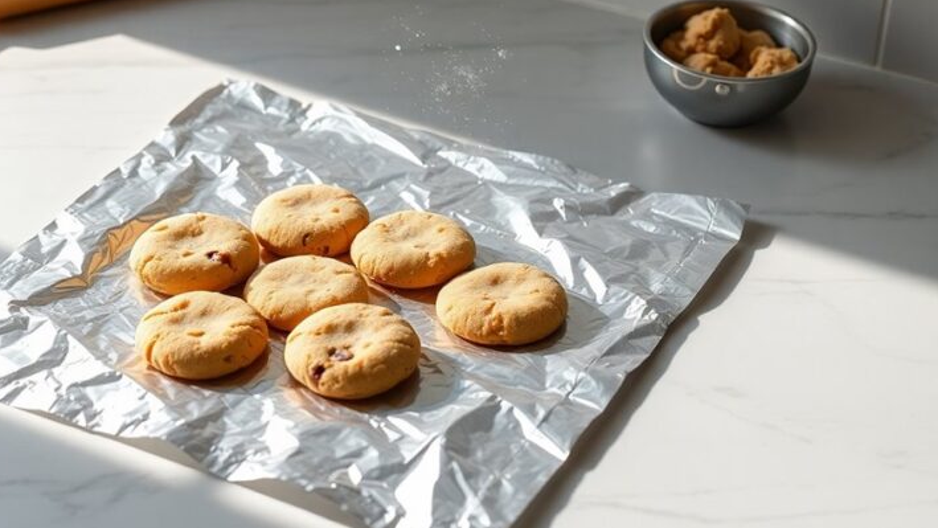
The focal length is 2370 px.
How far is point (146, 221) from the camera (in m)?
1.411
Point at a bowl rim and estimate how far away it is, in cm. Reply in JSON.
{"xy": [728, 3], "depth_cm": 151.0}
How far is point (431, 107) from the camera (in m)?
1.522
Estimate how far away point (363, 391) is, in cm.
127.2
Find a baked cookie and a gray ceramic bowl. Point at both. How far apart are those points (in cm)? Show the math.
Baked cookie: pixel (352, 351), depth ≈ 128.4 cm
Gray ceramic bowl: pixel (720, 88), depth ≈ 145.1 cm
Gap across the image ≈ 26.8 cm
Depth gap = 145.1 - 128.4 = 16.7 cm
Total distance = sqrt(gap across the image^2 + depth gap^2) = sqrt(26.8^2 + 16.7^2) = 31.6 cm
